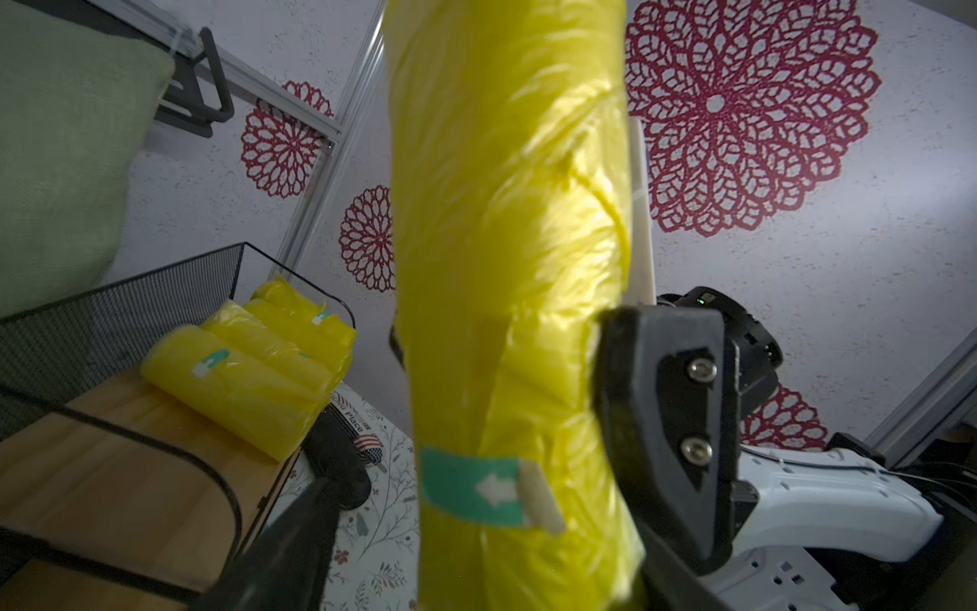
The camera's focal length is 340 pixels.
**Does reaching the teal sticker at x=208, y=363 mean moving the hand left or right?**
left

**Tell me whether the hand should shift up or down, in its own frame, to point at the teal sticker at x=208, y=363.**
down

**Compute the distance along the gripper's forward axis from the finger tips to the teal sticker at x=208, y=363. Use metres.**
approximately 0.180 meters

